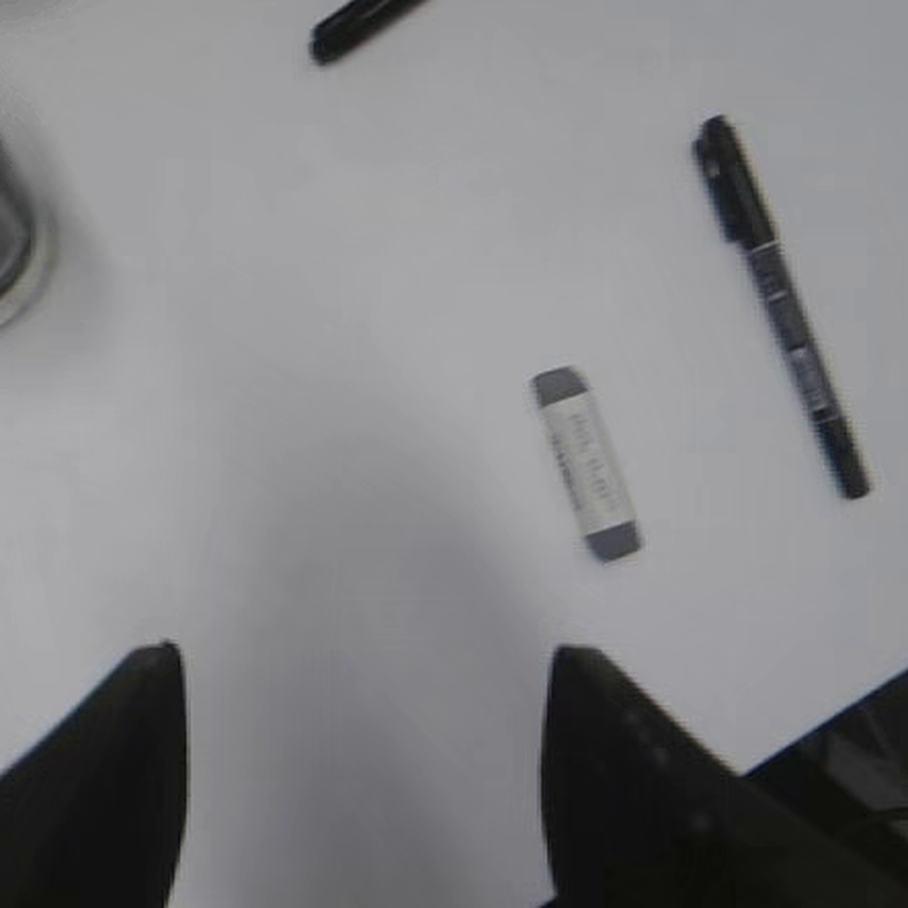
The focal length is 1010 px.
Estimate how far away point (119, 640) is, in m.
0.316
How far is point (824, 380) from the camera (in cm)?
34.1
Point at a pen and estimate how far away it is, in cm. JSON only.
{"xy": [740, 208], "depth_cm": 34.7}
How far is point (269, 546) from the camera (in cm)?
32.4
